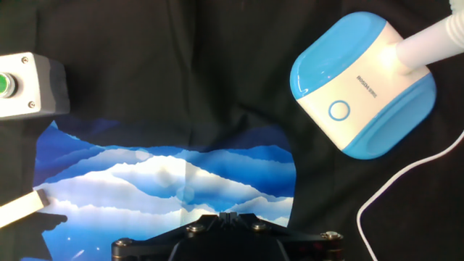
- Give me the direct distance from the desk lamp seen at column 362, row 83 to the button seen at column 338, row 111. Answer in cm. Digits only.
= 4.6
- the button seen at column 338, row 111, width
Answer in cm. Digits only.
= 2.6
